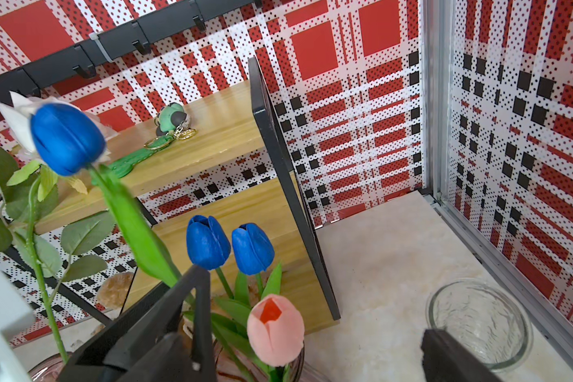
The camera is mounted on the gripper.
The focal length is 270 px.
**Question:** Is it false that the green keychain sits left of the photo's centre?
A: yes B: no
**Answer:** B

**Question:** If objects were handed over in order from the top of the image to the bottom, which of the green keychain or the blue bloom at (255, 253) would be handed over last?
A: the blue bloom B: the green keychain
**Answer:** A

